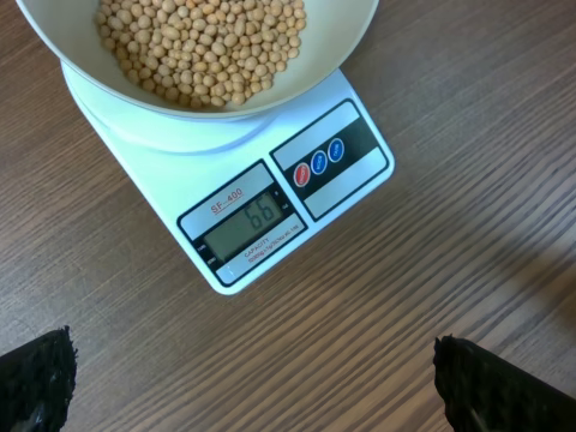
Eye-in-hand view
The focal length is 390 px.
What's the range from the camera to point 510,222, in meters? 0.307
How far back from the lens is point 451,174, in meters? 0.298
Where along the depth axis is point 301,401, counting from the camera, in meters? 0.271
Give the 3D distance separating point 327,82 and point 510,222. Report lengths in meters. 0.179
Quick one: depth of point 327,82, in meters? 0.256
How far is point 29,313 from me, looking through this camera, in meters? 0.237
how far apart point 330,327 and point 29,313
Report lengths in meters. 0.199
